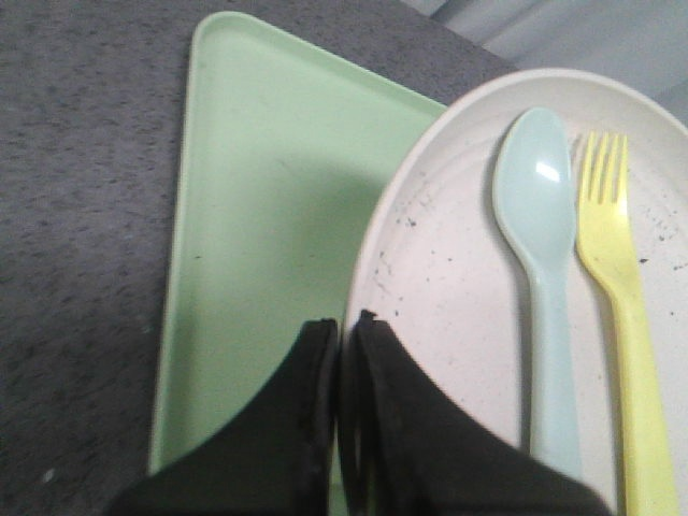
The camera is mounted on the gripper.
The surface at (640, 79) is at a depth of 0.562 meters.
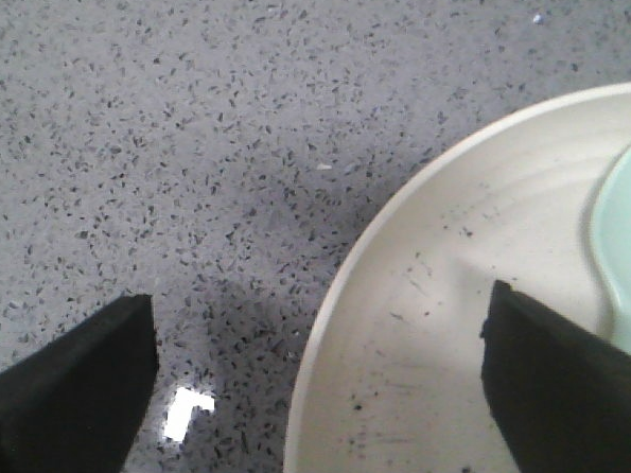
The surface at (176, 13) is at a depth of 0.185 meters.
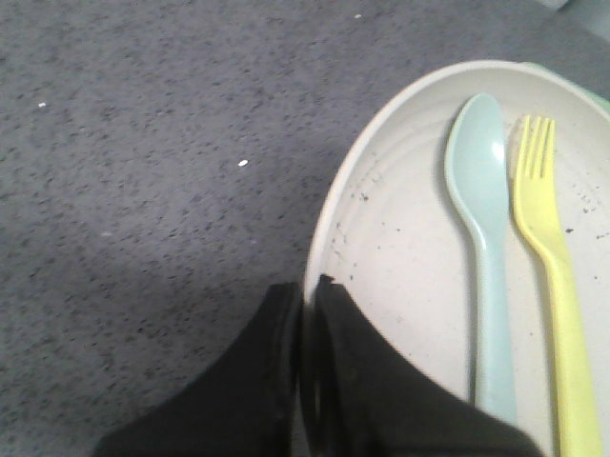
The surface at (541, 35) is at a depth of 0.473 meters.
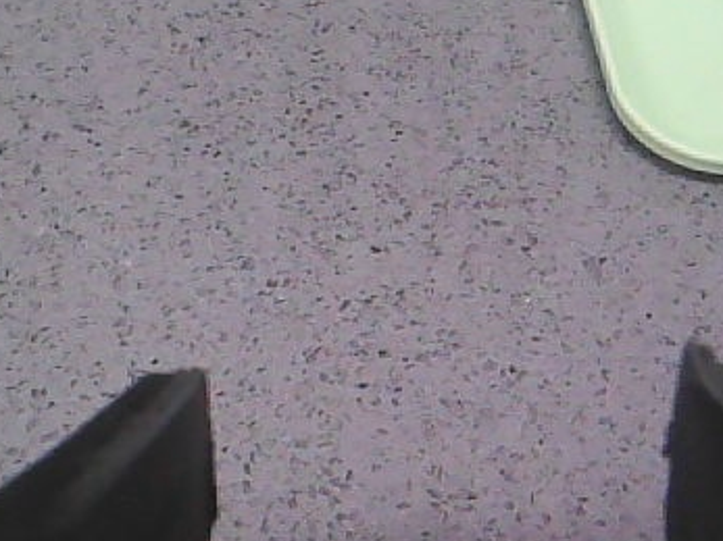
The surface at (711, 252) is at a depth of 0.301 meters.
